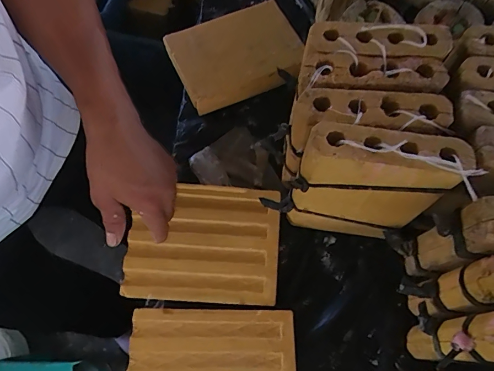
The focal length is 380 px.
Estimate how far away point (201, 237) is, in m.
0.517
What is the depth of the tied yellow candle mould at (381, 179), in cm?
46.9
